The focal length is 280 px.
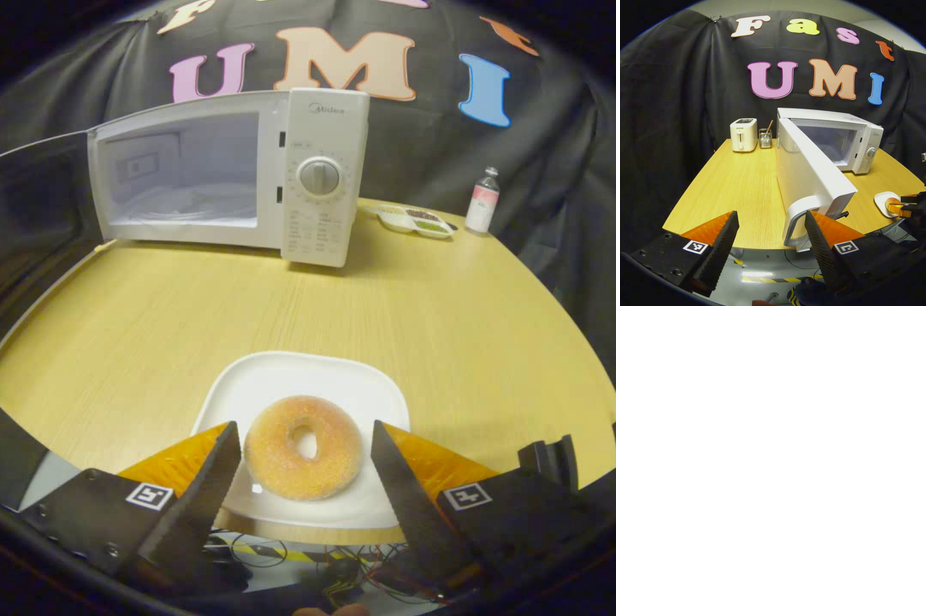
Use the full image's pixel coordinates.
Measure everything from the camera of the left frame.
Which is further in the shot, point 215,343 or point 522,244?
point 522,244

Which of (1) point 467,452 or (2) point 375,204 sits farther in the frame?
(2) point 375,204

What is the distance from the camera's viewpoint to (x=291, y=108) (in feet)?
0.678

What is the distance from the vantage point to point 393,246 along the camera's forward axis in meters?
0.432

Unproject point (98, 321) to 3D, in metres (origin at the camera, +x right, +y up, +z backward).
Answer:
(-0.236, -0.015, -0.241)

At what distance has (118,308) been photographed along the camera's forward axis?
0.262 meters

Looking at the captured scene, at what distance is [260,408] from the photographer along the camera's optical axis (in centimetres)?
18.5

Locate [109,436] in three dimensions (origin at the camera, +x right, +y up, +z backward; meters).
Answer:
(-0.151, -0.109, -0.144)

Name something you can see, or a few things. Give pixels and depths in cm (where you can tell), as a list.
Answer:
- divided dish (415,220): 53.1 cm
- door (2,231)
- white plate (301,381): 20.6 cm
- sugared donut (302,445): 14.9 cm
- small bottle (483,201): 49.9 cm

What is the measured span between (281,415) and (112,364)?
0.173m

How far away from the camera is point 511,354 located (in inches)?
9.51

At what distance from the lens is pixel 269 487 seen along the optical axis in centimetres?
11.8

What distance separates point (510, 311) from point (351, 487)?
1.105 ft

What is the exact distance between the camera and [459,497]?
58mm

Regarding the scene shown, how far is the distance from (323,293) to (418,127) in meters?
0.609

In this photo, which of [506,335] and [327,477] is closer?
[327,477]

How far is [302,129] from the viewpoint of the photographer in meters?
0.222

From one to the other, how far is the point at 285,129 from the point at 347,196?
0.119 meters
